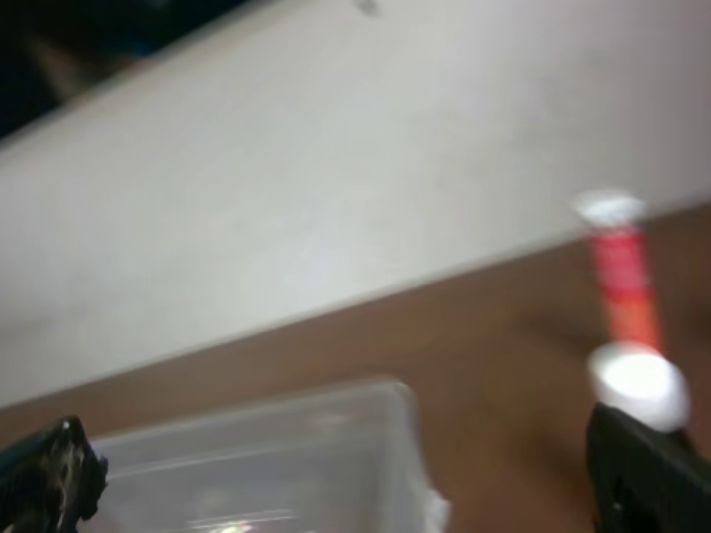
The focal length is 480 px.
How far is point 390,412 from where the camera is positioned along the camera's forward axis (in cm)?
29.3

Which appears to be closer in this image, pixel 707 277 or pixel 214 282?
pixel 707 277

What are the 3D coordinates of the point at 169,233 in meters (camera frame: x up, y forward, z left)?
(0.047, 0.662, 0.264)

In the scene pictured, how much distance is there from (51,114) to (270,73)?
1.020 ft

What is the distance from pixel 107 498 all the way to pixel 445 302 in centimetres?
38.5

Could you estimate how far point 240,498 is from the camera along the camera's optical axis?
1.180 feet

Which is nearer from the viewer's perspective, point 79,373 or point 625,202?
point 625,202

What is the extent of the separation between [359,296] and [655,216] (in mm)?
354

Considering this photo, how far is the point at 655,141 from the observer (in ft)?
1.782

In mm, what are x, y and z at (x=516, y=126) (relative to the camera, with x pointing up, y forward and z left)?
(157, 553, -179)

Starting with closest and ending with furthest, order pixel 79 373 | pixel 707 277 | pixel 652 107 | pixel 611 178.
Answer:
1. pixel 707 277
2. pixel 652 107
3. pixel 611 178
4. pixel 79 373

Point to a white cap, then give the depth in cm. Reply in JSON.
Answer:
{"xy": [642, 388], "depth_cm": 20.9}

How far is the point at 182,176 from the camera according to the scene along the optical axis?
624mm

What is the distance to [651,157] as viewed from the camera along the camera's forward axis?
550 millimetres

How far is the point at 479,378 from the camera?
1.364 ft

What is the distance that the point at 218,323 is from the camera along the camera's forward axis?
0.717m

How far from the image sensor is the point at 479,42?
52.0 cm

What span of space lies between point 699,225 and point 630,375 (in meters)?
0.373

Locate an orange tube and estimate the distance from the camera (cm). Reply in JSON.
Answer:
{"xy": [621, 276], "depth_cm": 32.8}
